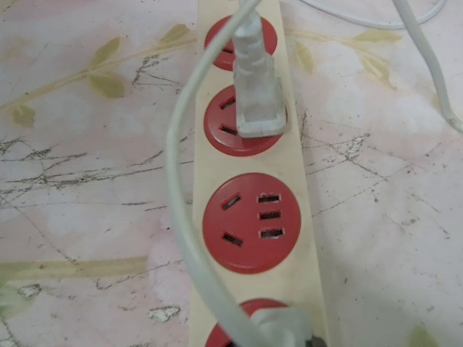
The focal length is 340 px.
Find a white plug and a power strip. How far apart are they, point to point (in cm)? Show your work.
White plug: pixel (262, 117), depth ≈ 13.9 cm
Power strip: pixel (252, 220), depth ≈ 12.7 cm
Offset across the image ≈ 3.8 cm
Depth offset = 13.9 - 12.7 = 1.2 cm
Straight-line distance = √(offset across the image² + depth offset²) = √(3.8² + 1.2²) = 4.0 cm
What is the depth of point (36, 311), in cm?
14.7
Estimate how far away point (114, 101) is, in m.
0.200
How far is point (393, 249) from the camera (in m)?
0.149
